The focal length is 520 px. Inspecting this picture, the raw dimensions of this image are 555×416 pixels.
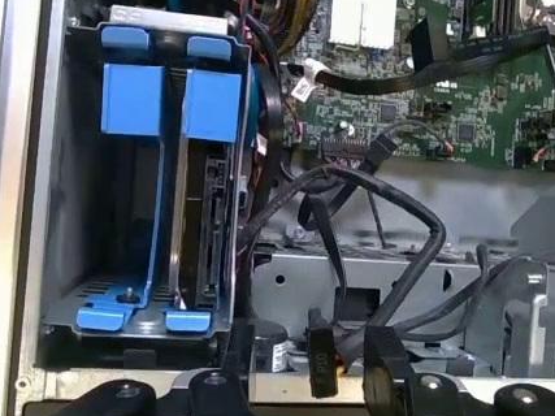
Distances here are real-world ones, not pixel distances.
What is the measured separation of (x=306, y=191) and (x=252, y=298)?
0.102 m

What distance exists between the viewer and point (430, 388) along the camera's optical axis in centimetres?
11.1

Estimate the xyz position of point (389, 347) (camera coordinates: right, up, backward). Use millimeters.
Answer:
(29, -37, -137)

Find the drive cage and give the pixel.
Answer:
[133,103]

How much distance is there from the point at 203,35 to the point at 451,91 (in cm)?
21.9

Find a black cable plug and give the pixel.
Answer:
[321, 359]

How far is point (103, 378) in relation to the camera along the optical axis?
0.578ft

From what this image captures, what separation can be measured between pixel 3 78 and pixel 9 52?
0.058ft

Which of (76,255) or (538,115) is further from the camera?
(538,115)

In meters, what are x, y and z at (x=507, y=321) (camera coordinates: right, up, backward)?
(0.103, -0.051, -0.234)

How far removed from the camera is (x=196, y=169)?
0.653 ft

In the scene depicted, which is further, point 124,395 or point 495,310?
point 495,310

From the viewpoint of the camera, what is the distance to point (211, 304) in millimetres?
201

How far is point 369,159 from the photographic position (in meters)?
0.329

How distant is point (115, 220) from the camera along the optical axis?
0.323m

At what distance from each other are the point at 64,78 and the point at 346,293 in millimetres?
166

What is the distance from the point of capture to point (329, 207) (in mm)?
339

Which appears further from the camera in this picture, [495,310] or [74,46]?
[495,310]

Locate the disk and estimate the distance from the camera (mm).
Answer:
[208,128], 193 mm

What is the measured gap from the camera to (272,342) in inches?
8.49
